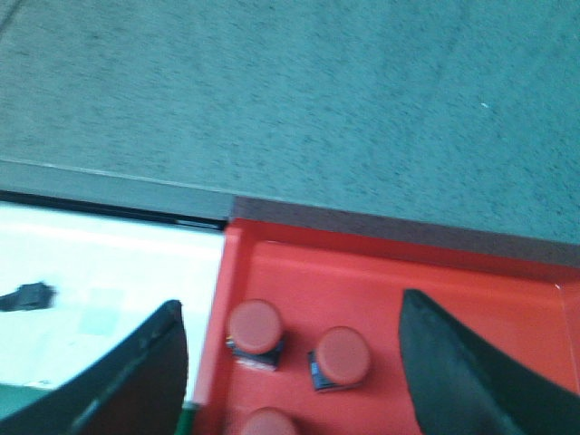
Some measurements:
### Camera-to-pixel (440, 79) range? (Unit: millimeters) No need to be exact. Just the number.
408

### Camera-to-pixel (481, 72) range? (Unit: millimeters) No need to be exact. Just the number.
414

### Camera-to-pixel (333, 332) range? (Unit: millimeters) No need to be exact. Just the number.
308

### Camera-to-pixel (459, 322) range? (Unit: millimeters) No need to be exact. Just the number.
92

### Camera-to-pixel (518, 296) range? (Unit: millimeters) No need to be exact. Just the number.
405

### Camera-to-pixel (227, 188) range? (Unit: millimeters) No need to be exact. Just the number.
341

